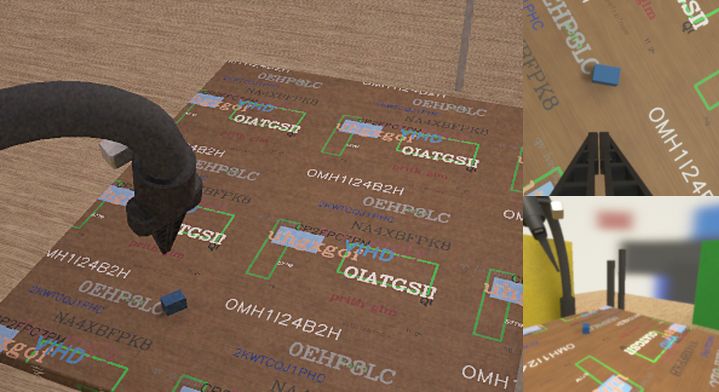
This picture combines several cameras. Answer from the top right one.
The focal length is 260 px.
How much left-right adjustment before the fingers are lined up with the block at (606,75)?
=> 1.2 cm right
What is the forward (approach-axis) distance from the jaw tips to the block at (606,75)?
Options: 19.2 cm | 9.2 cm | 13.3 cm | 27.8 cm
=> 19.2 cm
